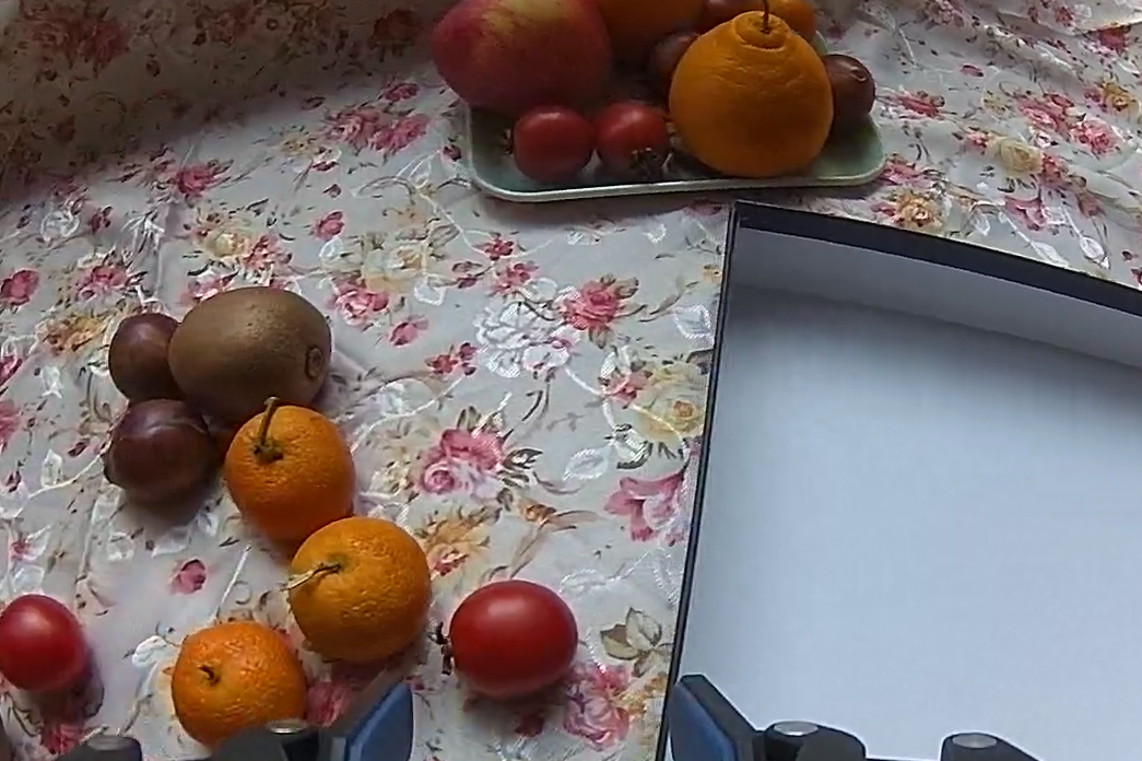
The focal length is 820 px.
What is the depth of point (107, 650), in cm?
24.2
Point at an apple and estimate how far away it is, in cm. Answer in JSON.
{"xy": [524, 38], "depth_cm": 28.7}
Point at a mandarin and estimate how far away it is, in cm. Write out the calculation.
Location: (360, 576)
Edges: (358, 517), (358, 662)
Span in the image = 662 − 517 = 145 px
True span ≈ 4.0 cm
Depth = focal length × true span / span in the image = 820 × 4.0 / 145 = 22.6 cm
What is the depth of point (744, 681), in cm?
22.6
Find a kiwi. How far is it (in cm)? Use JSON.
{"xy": [250, 344], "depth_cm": 24.8}
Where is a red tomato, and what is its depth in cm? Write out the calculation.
Location: (511, 631)
Edges: (454, 657), (573, 617)
Span in the image = √((573 − 454)² + (657 − 617)²) = 126 px
True span ≈ 3.4 cm
Depth = focal length × true span / span in the image = 820 × 3.4 / 126 = 22.1 cm
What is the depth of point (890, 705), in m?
0.220
